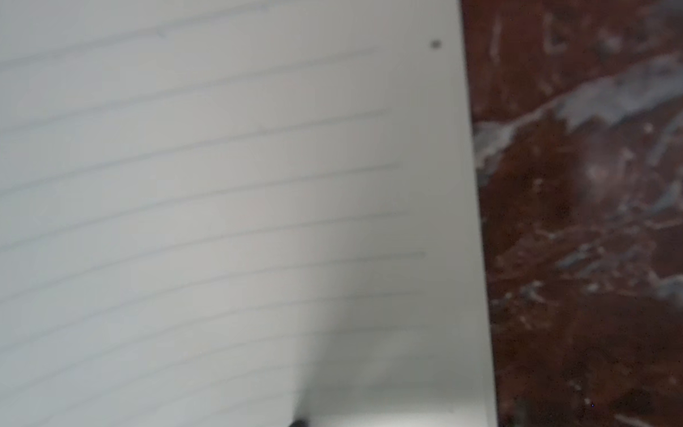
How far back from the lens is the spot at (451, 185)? 6.2 cm.
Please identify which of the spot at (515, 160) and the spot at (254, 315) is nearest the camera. The spot at (515, 160).
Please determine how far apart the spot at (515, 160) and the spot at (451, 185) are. 1.1 cm.
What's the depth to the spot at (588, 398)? 7.7 cm.
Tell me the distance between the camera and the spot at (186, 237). 7.8 cm.
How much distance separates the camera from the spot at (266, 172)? 6.9 cm.
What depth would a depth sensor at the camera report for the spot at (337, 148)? 6.4 cm.
